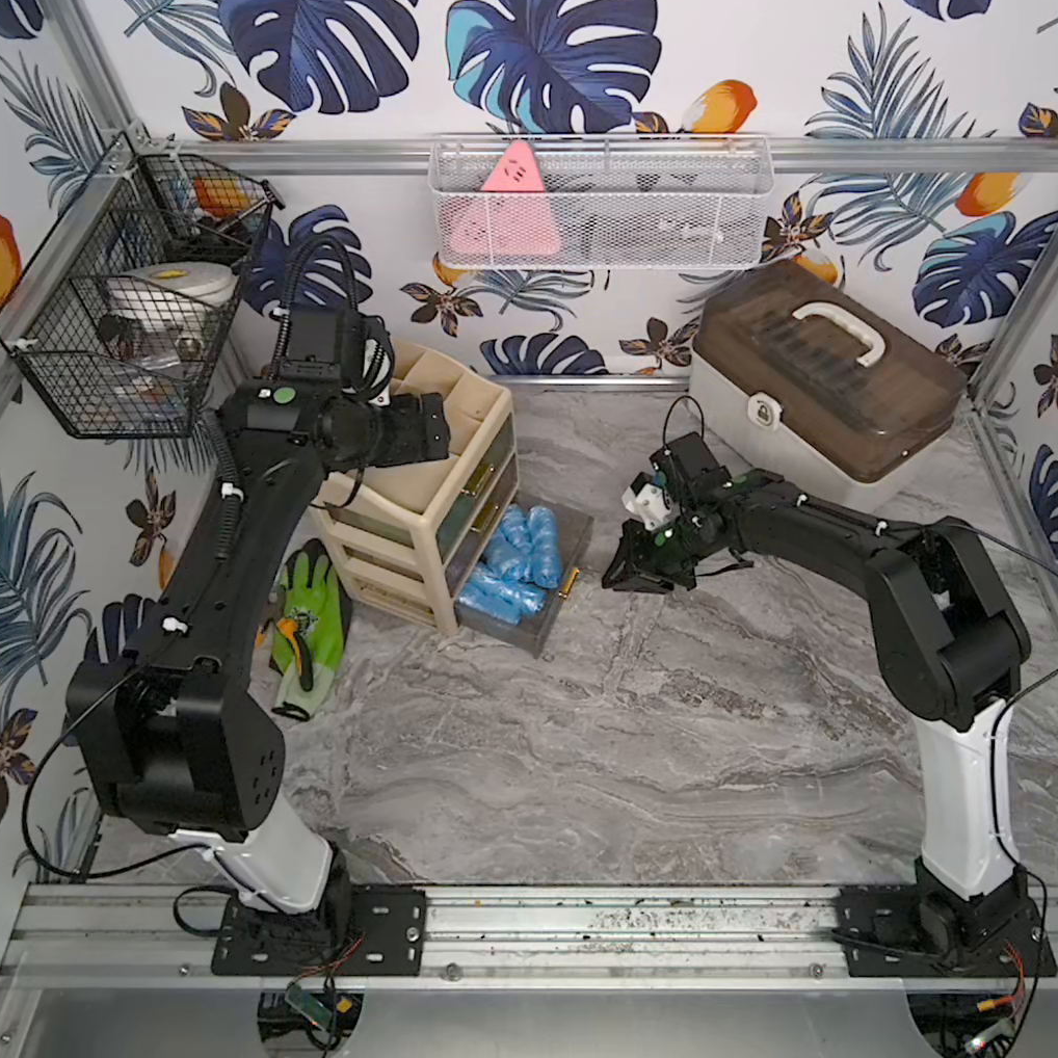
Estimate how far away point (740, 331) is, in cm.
101.6
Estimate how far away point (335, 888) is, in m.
0.674
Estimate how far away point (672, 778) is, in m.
0.862
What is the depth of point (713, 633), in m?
0.972
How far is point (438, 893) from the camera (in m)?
0.792
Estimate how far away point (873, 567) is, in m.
0.565
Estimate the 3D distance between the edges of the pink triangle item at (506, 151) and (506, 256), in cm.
11.9
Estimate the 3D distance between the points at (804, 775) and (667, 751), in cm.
15.4
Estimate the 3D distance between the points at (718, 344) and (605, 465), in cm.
23.5
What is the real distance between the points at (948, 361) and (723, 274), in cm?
42.9
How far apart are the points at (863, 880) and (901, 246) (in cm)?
80.8
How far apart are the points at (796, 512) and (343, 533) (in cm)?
48.9
